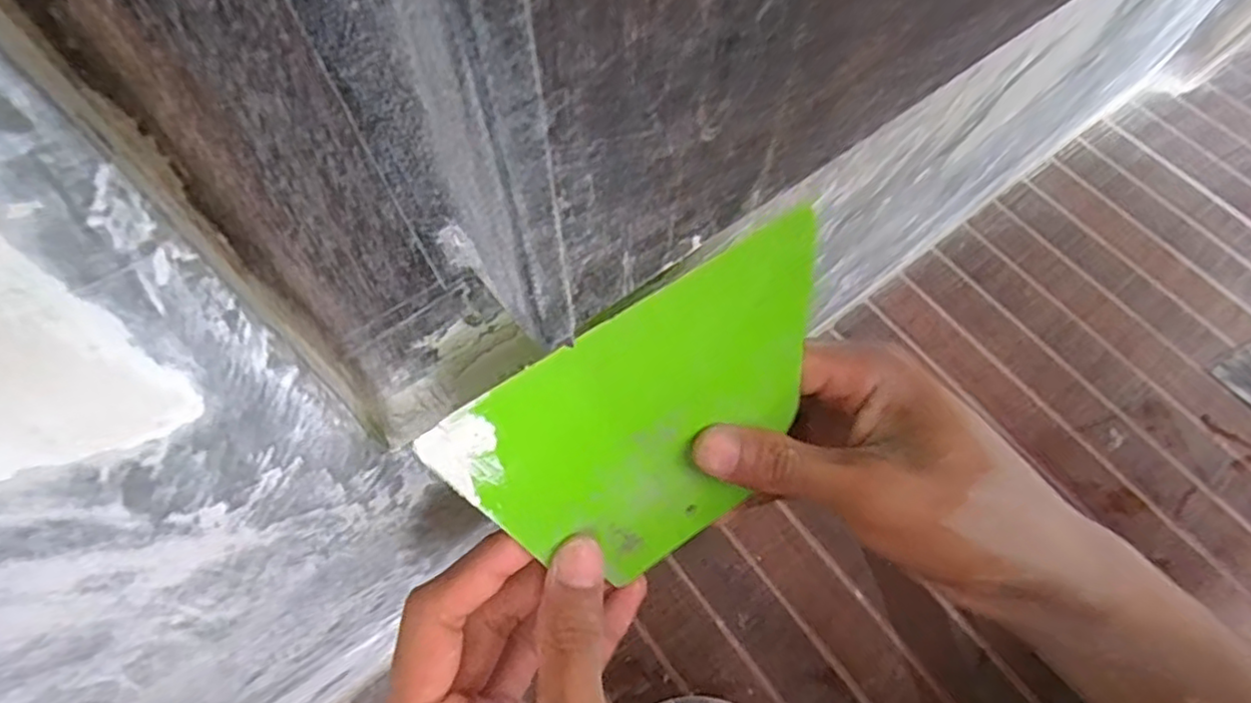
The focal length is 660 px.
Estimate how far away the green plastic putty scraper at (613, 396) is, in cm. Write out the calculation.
Endpoints: (421, 462), (816, 219)
Actual size ~ 14.4 cm
Size in the image = sqrt((816 - 421)**2 + (462 - 219)**2) = 464 px
Depth = focal length * actual size / size in the image = 660 * 14.4 / 464 = 20.5 cm
